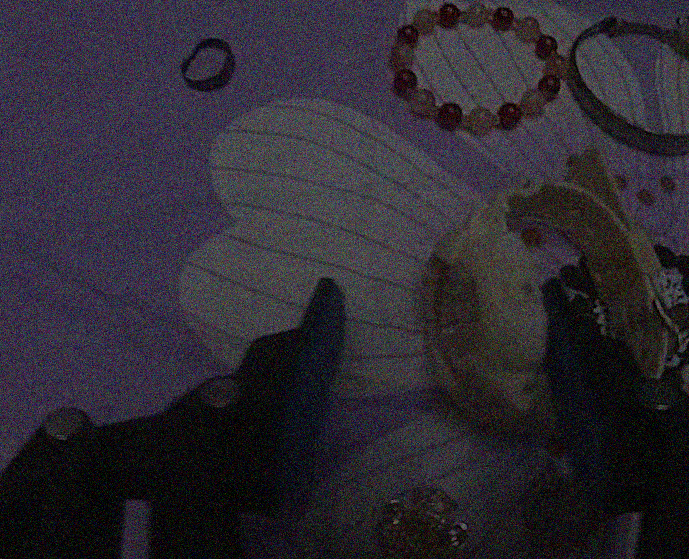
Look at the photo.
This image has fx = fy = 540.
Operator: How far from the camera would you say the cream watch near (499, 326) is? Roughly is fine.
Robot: 4 in
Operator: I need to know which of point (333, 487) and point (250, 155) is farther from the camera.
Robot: point (250, 155)
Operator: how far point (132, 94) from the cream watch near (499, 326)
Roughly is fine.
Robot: 6 in
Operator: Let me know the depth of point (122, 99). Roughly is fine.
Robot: 7 in
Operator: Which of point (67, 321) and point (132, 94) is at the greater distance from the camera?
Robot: point (132, 94)
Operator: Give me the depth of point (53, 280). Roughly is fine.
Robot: 6 in
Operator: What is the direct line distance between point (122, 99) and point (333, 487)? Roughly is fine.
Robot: 6 in
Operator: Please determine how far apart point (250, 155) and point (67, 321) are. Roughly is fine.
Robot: 3 in
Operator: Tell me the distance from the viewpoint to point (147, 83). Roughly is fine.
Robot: 7 in
